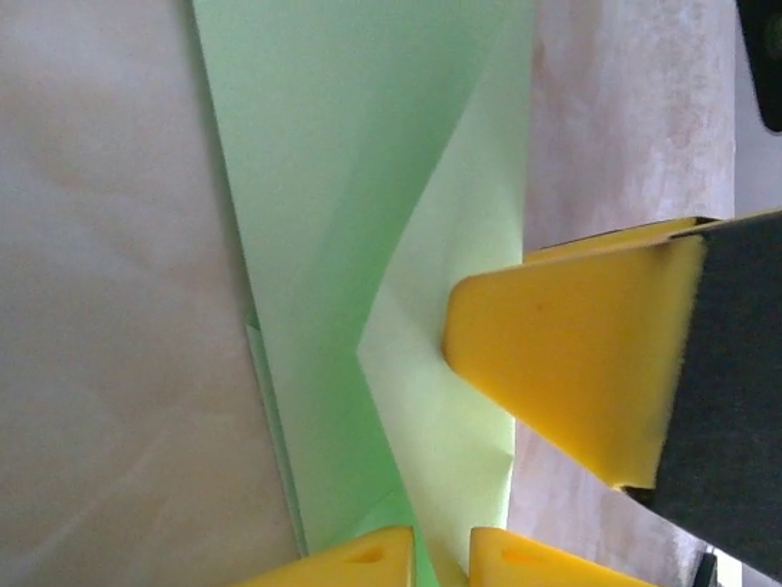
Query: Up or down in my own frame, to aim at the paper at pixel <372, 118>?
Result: In the wrist camera frame, the gripper points at the paper at pixel <372, 118> by going up.
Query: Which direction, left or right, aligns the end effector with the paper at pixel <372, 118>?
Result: For alignment with the paper at pixel <372, 118>, the direction of travel is left.
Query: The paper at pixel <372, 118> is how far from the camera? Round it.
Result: Along the camera's viewing axis, the paper at pixel <372, 118> is 0.10 m out.
